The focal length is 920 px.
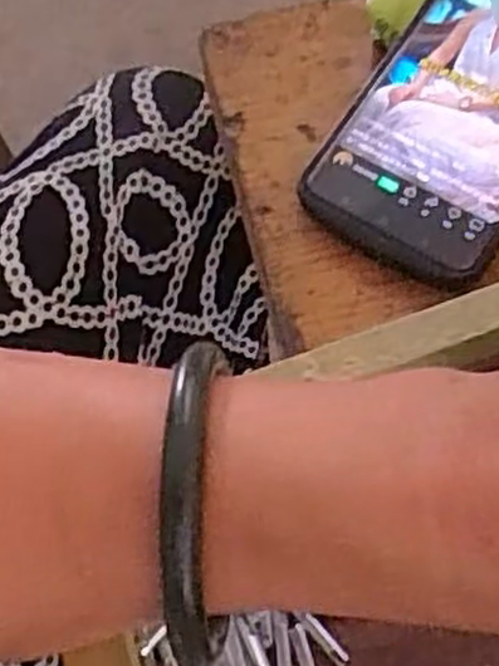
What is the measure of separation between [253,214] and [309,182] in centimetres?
2.6

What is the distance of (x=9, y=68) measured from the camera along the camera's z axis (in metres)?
1.278

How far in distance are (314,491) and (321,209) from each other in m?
0.186

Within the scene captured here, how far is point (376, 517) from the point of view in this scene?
17.1cm

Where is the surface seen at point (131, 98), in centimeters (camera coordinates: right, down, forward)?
(-5.7, -11.3, 44.7)

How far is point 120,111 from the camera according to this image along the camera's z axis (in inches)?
17.38

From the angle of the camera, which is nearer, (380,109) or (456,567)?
(456,567)

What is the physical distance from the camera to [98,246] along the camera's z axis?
419 millimetres

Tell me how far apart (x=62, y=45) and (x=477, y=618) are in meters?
1.231

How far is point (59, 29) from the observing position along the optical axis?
127.7 cm

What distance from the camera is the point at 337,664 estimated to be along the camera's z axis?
10.19 inches

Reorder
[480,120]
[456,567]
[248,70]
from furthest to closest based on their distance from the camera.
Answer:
1. [248,70]
2. [480,120]
3. [456,567]

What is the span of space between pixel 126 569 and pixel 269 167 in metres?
0.208

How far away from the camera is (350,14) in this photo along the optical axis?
0.408 m

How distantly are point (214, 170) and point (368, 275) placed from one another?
5.41 inches

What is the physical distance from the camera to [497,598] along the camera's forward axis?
16.6cm

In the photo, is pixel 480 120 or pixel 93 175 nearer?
pixel 480 120

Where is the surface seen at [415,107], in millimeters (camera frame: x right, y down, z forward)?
(64, -87, 349)

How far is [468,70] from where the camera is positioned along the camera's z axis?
1.138 ft

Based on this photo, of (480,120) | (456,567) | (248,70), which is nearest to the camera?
(456,567)

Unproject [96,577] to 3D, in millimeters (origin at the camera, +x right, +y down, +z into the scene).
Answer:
(-32, 51, 199)

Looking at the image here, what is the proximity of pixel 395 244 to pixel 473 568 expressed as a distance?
0.607 ft

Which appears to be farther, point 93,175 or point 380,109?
point 93,175
